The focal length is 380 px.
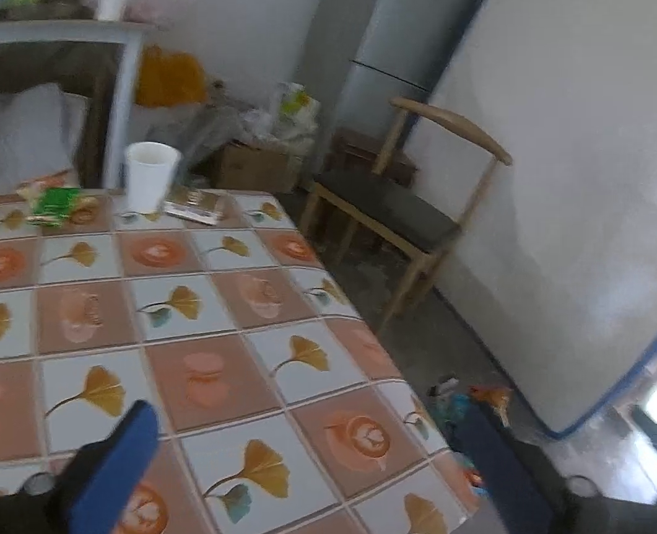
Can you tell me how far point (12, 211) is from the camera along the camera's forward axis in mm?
370

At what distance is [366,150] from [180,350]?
121.2cm

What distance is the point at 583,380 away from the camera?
104.8 centimetres

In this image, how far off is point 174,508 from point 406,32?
6.269ft

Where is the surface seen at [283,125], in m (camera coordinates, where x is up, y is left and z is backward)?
(0.700, 0.214, -1.782)

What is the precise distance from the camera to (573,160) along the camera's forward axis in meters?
1.11

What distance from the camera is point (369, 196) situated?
1.06 metres

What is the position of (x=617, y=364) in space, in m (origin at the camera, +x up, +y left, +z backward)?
(-0.289, -0.954, -0.955)

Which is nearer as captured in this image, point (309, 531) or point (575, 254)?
point (309, 531)

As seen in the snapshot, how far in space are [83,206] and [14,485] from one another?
38.3 centimetres

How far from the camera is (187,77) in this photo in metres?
1.50

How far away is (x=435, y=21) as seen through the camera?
153.7 centimetres

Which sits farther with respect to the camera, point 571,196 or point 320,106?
point 320,106

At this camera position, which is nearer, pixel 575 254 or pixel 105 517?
pixel 105 517

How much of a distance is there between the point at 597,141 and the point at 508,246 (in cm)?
53.9

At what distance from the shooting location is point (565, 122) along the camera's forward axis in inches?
44.30

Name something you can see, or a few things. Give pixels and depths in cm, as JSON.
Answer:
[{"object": "flat brown-and-white packet", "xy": [196, 206], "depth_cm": 48.7}, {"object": "white paper cup", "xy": [150, 177], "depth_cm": 43.7}, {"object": "ginkgo-patterned tiled tablecloth", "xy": [207, 381], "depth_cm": 29.2}]

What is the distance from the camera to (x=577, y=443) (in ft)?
3.66
